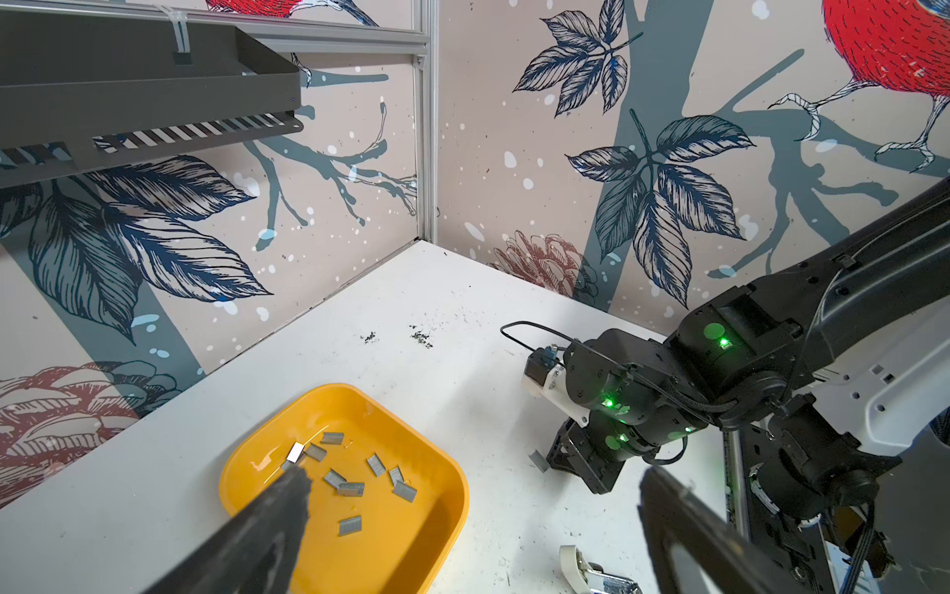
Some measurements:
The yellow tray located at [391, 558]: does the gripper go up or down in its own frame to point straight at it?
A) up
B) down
B)
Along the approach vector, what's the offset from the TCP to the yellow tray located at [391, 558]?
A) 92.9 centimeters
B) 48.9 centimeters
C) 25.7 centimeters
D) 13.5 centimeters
D)
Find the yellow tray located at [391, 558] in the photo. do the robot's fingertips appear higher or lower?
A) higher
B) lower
A)
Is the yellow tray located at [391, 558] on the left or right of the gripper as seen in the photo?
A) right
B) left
B)
